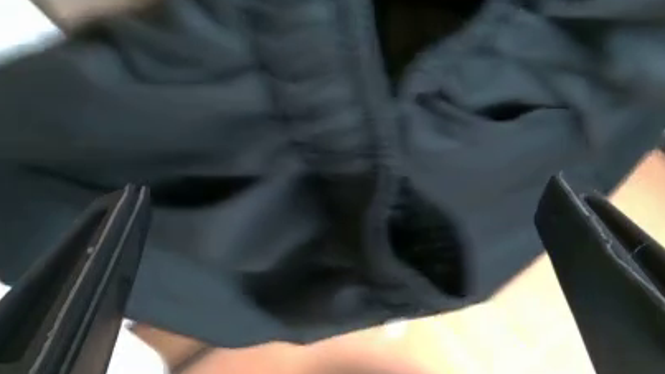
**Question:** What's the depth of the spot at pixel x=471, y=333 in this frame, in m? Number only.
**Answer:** 1.3

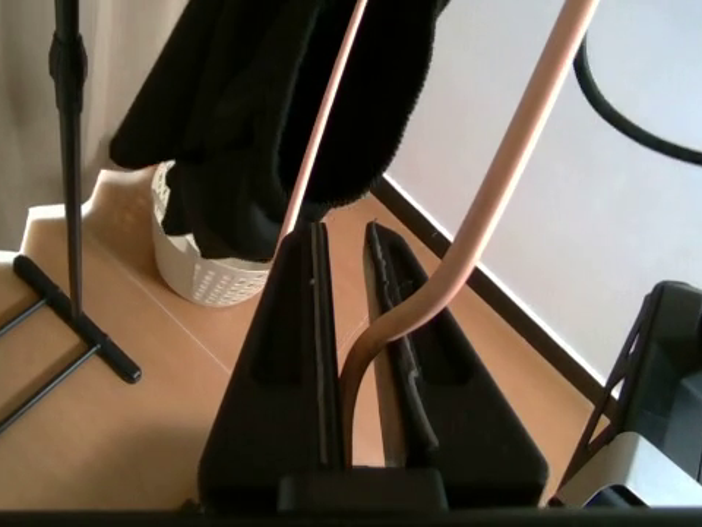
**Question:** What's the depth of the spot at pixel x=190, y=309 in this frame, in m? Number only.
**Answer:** 1.2

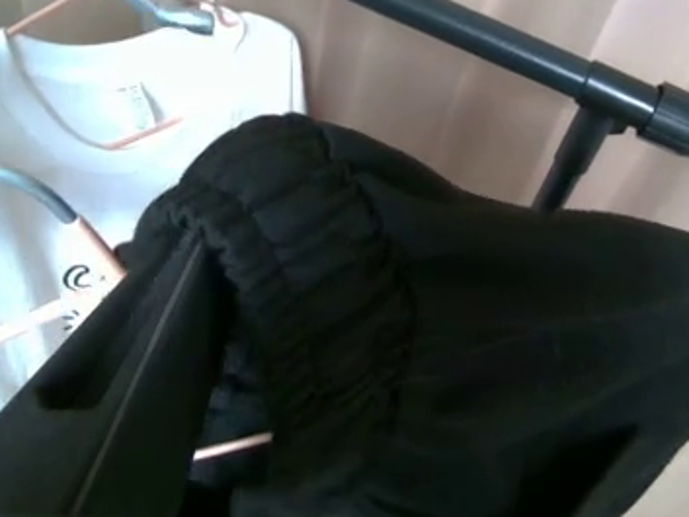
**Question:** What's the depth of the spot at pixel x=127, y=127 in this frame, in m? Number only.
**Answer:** 0.6

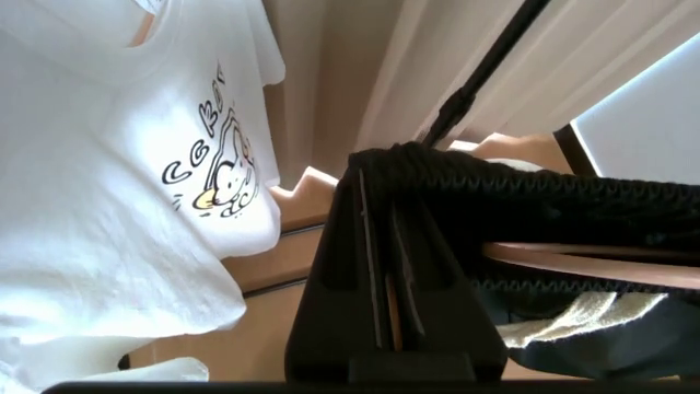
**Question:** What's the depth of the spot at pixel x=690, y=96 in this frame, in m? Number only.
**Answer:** 1.1

